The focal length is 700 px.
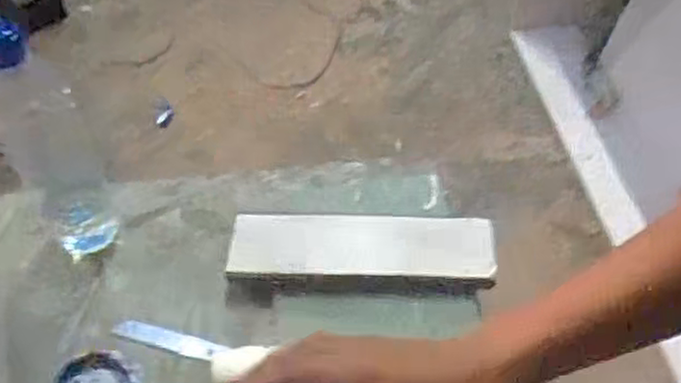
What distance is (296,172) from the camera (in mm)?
729

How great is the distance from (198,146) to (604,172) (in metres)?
1.16

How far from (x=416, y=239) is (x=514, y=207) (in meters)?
1.33

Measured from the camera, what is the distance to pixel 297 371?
421mm

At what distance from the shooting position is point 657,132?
1.92 m

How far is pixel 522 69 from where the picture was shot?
200.8 cm

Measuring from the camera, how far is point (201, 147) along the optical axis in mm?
2051

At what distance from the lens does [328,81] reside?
82.64 inches

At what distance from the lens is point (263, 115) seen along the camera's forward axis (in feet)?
6.91

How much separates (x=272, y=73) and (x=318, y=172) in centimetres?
142.2

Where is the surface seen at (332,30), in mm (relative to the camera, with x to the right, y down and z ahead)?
(-19, -486, 2173)

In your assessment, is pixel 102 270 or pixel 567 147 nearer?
pixel 102 270

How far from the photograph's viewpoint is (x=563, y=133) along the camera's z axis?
1933 millimetres

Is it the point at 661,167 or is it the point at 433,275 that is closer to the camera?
the point at 433,275

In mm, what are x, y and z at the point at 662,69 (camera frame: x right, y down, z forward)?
(893, -333, 1927)

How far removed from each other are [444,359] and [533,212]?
1.59 metres

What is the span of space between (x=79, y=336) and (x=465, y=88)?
1.54 metres

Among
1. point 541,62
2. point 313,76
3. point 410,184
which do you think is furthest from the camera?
point 313,76

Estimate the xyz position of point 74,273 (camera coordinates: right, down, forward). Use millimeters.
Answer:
(-243, 77, 644)

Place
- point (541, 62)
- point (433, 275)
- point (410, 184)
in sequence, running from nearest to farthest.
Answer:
1. point (433, 275)
2. point (410, 184)
3. point (541, 62)

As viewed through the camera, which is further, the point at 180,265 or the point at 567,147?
the point at 567,147

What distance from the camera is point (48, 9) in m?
2.27

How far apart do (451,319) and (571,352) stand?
8.48 inches
